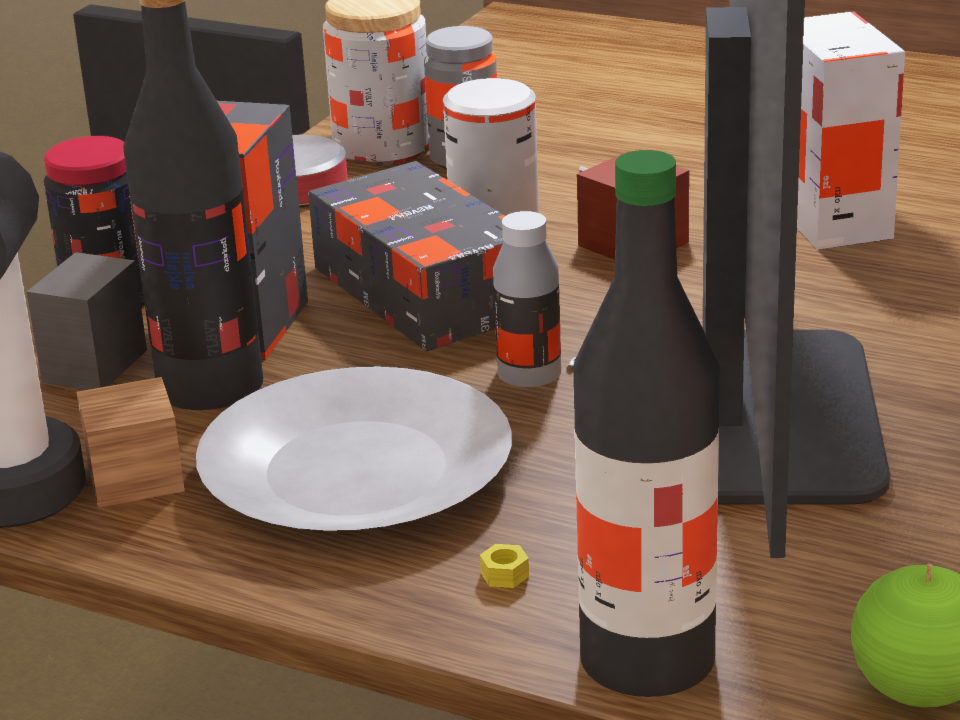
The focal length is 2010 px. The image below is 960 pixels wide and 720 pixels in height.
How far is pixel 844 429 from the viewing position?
1.322 meters

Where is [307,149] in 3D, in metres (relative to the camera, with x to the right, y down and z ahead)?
(-0.147, -0.180, 1.718)

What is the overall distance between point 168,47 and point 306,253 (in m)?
0.345

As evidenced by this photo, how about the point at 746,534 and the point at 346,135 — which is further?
the point at 346,135

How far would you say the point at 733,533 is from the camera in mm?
1238

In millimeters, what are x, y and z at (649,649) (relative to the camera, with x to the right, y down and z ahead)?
(92, 156, 1086)

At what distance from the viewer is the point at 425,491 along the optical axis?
50.72 inches

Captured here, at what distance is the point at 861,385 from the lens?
137.2 centimetres

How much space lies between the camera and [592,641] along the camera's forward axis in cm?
110.4

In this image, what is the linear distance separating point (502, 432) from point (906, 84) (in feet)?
2.468

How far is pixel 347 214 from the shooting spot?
4.979 feet

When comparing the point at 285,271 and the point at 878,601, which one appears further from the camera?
the point at 285,271

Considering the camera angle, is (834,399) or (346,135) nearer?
(834,399)

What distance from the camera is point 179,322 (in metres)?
1.369

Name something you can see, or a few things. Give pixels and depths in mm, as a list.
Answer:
- nut (504, 565): 1195 mm
- plate (353, 448): 1339 mm

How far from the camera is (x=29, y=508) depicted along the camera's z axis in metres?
1.273

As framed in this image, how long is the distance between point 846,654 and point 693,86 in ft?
2.906

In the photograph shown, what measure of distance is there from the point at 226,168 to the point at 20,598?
151.6 cm
